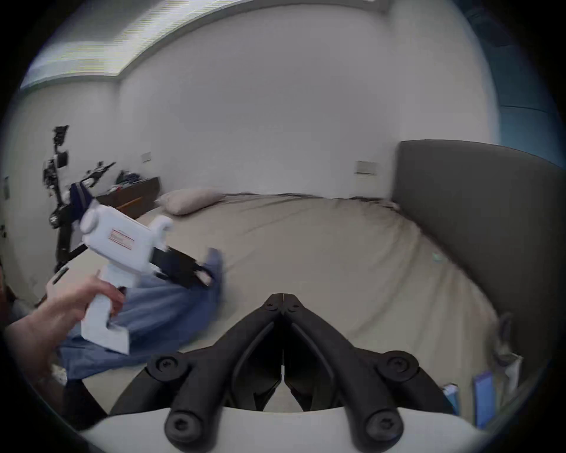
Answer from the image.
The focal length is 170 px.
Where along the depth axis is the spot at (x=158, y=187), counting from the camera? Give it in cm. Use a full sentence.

By my estimate, the spot at (x=158, y=187) is 147.4 cm from the camera.

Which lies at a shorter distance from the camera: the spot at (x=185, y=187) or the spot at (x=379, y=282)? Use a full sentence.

Comparing the spot at (x=185, y=187) and the spot at (x=379, y=282), the smaller distance from the camera belongs to the spot at (x=379, y=282).

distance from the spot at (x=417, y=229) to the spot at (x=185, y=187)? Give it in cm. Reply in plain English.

Straight-line distance, the spot at (x=417, y=229) to the spot at (x=185, y=187): 189.3 cm.

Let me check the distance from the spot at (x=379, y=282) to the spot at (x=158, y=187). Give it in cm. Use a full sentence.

Measured in 3D, the distance from the spot at (x=379, y=282) to the spot at (x=158, y=187) is 204.2 cm.

